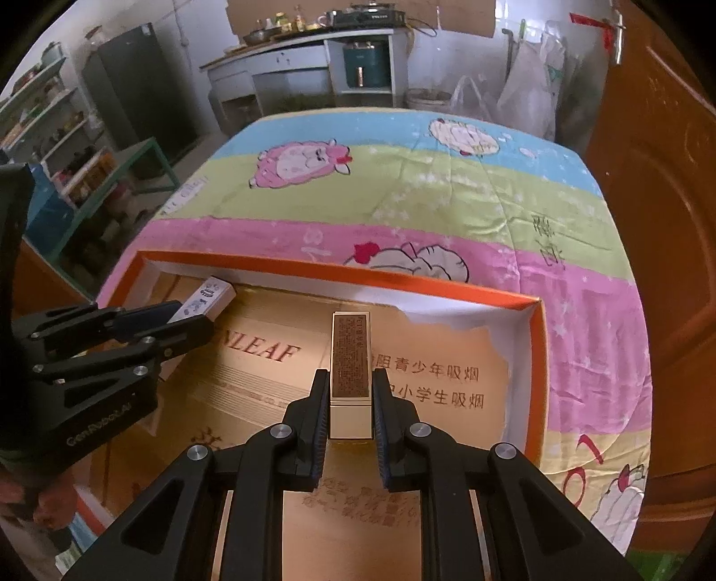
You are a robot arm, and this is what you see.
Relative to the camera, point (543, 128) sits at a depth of 73.5 cm.
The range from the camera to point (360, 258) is 18.7 cm.
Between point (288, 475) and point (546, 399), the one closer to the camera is point (288, 475).
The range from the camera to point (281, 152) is 29.1 cm.
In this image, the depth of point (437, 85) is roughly 123.2 cm.
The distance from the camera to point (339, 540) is 9.9 cm.
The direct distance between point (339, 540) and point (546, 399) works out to 11.8 cm.
